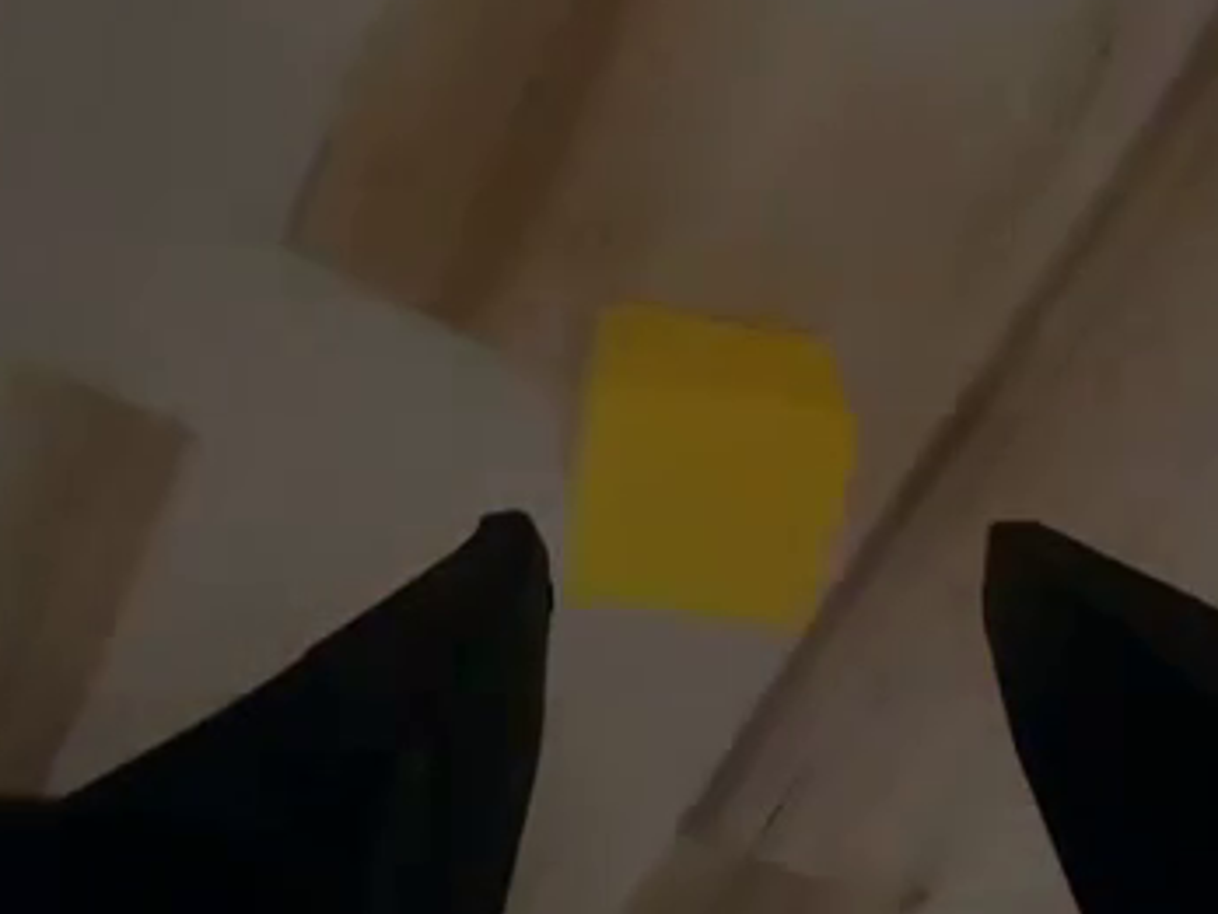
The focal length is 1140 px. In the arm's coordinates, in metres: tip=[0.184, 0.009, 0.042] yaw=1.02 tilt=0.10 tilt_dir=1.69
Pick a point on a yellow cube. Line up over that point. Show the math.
Yellow cube: at (719, 425)
Going straight down, the gripper lands at: (758, 495)
Error right in the picture ≈ -0.005 m
Error up in the picture ≈ 0.008 m
Picture right, in the arm's axes = (cos(yaw), sin(yaw)) = (cos(1.02), sin(1.02)) = (0.523, 0.852)
Picture up, in the arm's axes = (-sin(yaw), cos(yaw)) = (-0.852, 0.523)
Move = error right × picture right + error up × picture up = -0.005 × (0.523, 0.852) + 0.008 × (-0.852, 0.523) = (-0.009, 0.000) m
New position = tip + move = (0.184, 0.009) + (-0.009, 0.000) = (0.175, 0.009) m
Length of the move = √((-0.009)² + 0.000²) = 0.009 m
Lined up before moving (within 0.02 m)? 0.009 < 0.02, so yes
